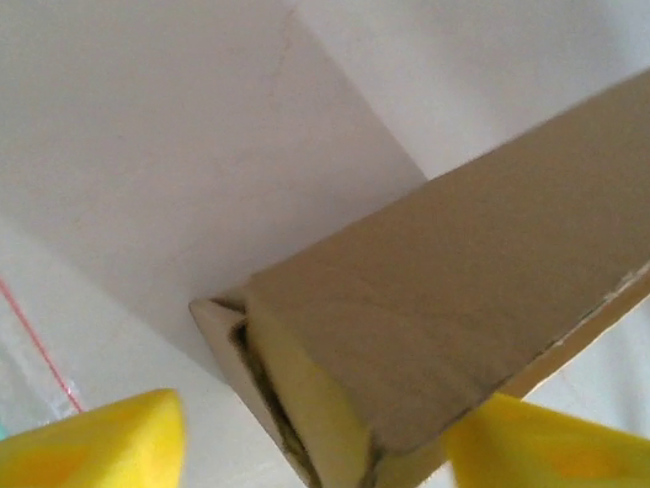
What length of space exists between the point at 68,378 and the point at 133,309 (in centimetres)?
4.1

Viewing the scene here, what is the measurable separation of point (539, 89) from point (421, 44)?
0.09m

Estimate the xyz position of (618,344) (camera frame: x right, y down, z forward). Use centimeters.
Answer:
(19.8, 6.8, 33.4)

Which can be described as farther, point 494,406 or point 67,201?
point 67,201

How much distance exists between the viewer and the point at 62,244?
218 mm

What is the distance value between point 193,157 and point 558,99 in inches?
9.73

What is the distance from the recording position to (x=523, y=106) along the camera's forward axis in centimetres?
31.9

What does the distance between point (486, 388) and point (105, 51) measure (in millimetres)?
235

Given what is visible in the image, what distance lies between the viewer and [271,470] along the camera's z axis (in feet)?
0.81

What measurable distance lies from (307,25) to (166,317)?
17.6 centimetres

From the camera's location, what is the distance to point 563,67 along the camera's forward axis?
0.33m

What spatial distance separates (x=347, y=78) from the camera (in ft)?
0.90

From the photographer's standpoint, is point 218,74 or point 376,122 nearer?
point 218,74

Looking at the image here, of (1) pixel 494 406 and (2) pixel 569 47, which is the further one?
(2) pixel 569 47

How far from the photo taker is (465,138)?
0.30 m

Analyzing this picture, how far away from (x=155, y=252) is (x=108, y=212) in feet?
0.09

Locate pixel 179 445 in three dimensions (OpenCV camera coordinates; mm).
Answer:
(-28, 39, 93)

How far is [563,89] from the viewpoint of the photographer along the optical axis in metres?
0.33

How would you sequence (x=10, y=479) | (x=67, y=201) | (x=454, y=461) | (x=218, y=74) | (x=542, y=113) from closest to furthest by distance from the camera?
(x=10, y=479)
(x=454, y=461)
(x=67, y=201)
(x=218, y=74)
(x=542, y=113)

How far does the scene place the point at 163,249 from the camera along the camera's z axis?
23.4cm

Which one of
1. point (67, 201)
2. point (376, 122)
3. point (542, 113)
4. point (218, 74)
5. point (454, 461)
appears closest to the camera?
point (454, 461)

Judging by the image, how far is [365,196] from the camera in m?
0.27

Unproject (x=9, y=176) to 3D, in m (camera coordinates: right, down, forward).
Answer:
(-0.143, -0.030, 0.212)
